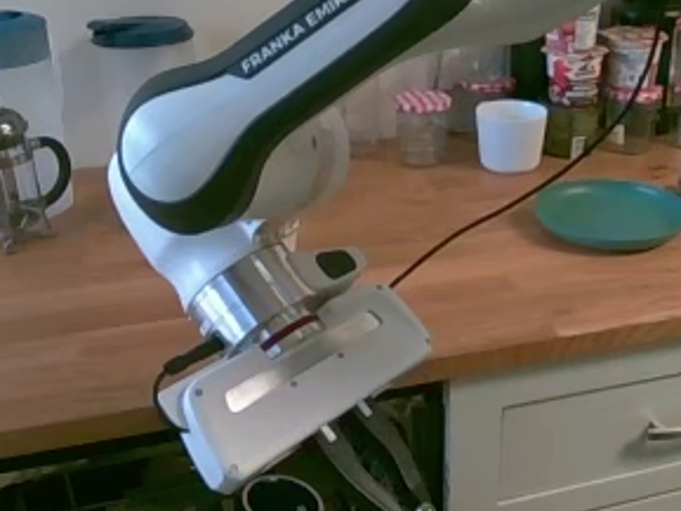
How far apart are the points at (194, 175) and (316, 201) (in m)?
0.13
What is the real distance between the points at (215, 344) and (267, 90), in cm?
20.1
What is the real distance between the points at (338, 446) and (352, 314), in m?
0.10
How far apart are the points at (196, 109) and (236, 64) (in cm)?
3.5
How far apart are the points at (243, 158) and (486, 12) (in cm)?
16.5
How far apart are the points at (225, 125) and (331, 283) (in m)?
0.18
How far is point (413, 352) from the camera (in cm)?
70.7
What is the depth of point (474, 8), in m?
0.54
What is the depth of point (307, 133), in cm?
62.3
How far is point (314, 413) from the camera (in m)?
0.64
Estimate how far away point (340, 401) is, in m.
0.66
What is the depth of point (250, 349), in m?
0.65
